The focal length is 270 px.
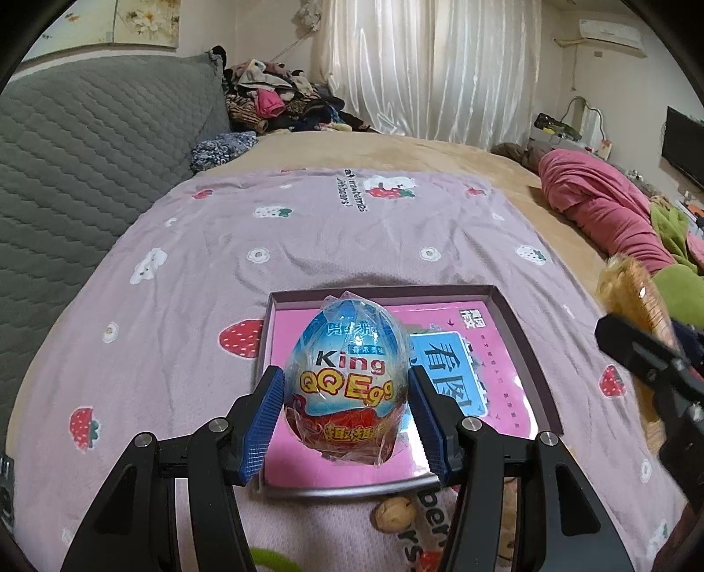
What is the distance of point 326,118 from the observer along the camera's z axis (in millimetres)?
1452

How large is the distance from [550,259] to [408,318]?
1.265 feet

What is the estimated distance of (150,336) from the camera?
0.291 meters

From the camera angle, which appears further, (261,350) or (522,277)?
(522,277)

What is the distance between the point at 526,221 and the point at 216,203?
0.744 metres

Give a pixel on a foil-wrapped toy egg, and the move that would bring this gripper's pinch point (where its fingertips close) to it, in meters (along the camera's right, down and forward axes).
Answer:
(348, 379), offset (0.000, -0.007, -0.034)

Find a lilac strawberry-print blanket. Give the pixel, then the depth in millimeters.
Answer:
[308, 229], 464 millimeters

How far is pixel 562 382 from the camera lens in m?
0.261

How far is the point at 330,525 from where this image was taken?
17.3 centimetres

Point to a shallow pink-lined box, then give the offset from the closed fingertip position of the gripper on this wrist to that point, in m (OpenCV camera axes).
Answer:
(513, 324), offset (0.215, -0.005, 0.176)

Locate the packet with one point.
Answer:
(634, 295)

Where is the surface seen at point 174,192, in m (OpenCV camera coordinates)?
(-0.476, -0.298, 0.590)

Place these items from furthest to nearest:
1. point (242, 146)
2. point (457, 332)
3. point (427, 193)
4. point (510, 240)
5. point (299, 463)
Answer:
1. point (242, 146)
2. point (427, 193)
3. point (510, 240)
4. point (457, 332)
5. point (299, 463)

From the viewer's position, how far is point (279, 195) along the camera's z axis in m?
0.567

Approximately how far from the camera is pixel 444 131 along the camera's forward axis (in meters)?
2.064

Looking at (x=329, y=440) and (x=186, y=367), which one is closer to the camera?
(x=329, y=440)

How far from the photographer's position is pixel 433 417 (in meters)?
0.084

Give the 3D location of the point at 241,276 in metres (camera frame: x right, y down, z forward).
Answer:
(-0.156, -0.037, 0.377)

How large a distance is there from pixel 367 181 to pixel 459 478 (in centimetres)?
69.0

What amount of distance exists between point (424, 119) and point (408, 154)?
4.998 ft

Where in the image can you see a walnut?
(394, 513)

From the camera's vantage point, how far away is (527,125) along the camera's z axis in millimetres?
1992
